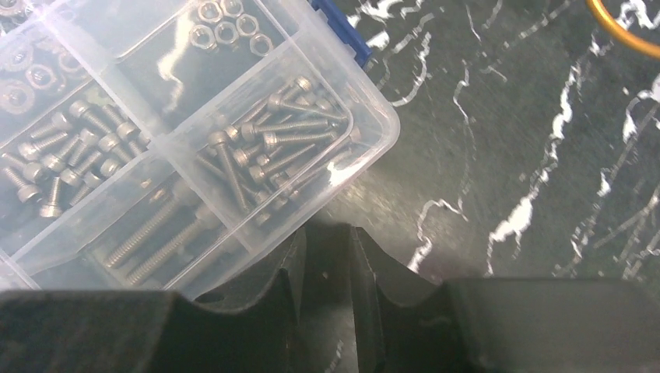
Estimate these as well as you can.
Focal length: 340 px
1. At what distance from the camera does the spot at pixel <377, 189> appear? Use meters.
roughly 0.158 m
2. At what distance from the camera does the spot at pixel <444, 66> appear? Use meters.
roughly 0.161 m
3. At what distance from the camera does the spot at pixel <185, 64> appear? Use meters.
roughly 0.147 m
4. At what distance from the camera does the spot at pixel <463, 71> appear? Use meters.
roughly 0.162 m
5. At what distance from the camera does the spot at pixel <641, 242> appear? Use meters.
roughly 0.178 m
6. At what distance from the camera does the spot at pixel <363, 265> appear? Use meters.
roughly 0.098 m
